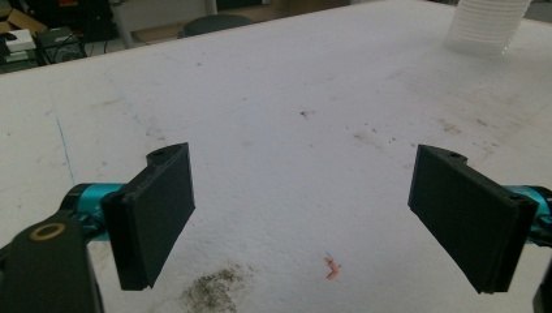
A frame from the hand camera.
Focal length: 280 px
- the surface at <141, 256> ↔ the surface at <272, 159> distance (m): 0.131
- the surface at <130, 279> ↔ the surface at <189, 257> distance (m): 0.070
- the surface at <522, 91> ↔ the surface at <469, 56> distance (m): 0.094
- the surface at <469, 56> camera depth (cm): 34.8
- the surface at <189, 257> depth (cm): 13.6
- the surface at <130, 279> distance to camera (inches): 2.7
